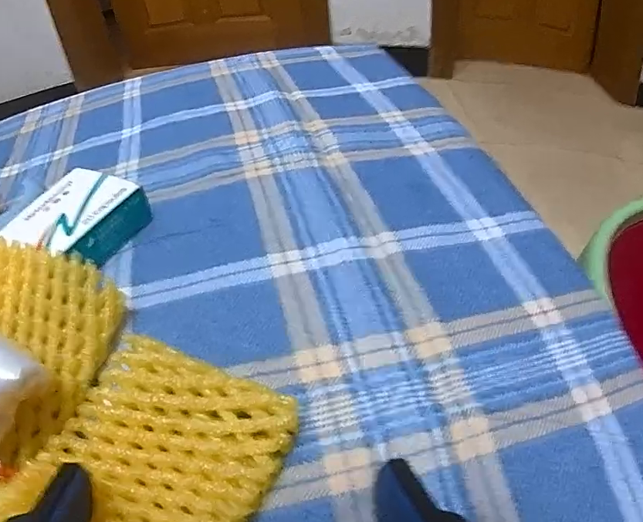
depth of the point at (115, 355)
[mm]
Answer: 149 mm.
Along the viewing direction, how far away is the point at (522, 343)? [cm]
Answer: 15.1 cm.
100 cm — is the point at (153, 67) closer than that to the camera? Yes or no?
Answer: No.
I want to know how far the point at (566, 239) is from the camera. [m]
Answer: 1.043 m.
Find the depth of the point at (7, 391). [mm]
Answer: 98 mm.
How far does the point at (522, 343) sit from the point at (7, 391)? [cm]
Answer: 15.9 cm.
